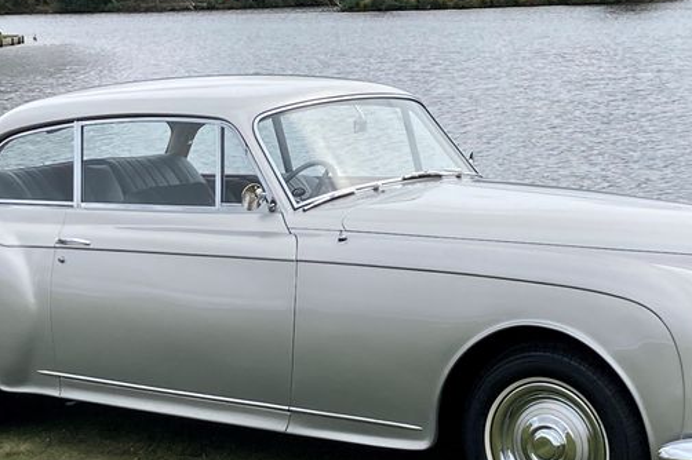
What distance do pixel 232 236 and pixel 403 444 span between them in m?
1.24

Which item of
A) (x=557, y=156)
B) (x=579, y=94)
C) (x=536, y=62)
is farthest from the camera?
(x=536, y=62)

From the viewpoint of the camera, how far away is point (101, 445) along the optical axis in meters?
6.91

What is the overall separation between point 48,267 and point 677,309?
3.18m

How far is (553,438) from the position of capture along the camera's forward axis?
17.4 ft

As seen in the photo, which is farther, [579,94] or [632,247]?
[579,94]

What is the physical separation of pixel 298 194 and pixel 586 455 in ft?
5.81

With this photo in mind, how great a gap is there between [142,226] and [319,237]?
1.03 m

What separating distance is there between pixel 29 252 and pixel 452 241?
236 cm

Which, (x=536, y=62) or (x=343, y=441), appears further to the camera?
(x=536, y=62)

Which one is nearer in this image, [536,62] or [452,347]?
[452,347]

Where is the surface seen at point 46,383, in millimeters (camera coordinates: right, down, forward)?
(-1505, 771, 6718)

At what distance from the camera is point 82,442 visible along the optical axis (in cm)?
698

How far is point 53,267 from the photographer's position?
21.8 ft

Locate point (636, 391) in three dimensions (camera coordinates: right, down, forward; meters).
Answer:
(1.09, 0.61, 5.05)

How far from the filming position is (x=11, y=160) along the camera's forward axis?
712 cm

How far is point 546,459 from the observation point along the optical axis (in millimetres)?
5352

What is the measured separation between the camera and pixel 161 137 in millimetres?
6596

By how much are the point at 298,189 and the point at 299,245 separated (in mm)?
358

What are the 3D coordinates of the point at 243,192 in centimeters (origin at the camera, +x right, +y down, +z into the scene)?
(-47, -17, 617)

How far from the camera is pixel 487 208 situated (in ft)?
19.1

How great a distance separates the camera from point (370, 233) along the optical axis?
5763mm

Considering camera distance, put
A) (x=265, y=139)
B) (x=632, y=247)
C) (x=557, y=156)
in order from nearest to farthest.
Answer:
(x=632, y=247) → (x=265, y=139) → (x=557, y=156)
